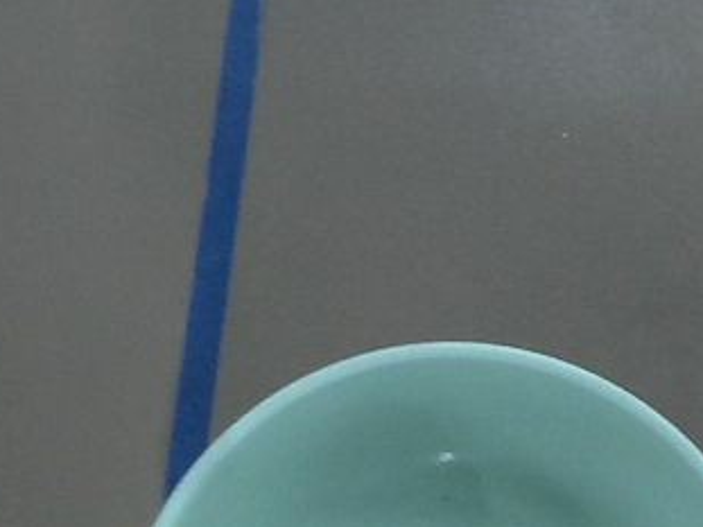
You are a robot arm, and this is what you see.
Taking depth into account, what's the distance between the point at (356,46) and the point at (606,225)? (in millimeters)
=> Close to 82mm.
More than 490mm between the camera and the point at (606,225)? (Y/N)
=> N
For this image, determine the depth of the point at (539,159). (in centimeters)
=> That's 27.4cm.
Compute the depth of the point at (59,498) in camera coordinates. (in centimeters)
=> The point at (59,498) sits about 27.8cm away.
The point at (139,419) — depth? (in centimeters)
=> Roughly 27.8cm from the viewpoint.
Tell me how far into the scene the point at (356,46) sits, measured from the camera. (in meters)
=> 0.282m.
